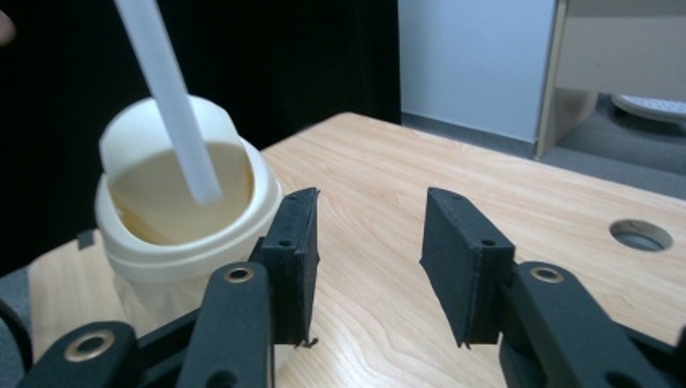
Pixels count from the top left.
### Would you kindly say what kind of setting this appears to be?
Indoors, possibly an office or lab

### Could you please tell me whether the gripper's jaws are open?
Yes, they are open.

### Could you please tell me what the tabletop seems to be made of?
Wood or wood-look laminate

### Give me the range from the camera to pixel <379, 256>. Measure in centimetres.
39.0 centimetres.

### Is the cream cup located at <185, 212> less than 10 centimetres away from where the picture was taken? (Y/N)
N.

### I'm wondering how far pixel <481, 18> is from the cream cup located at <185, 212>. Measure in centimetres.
157.1 centimetres.

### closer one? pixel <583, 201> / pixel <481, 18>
Pixel <583, 201>.

